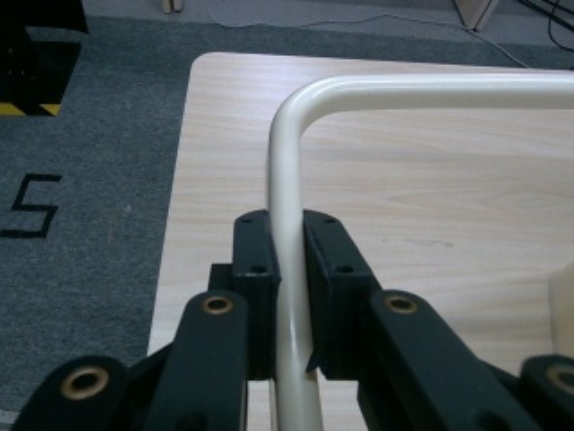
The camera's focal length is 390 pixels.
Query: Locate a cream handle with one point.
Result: 286,223
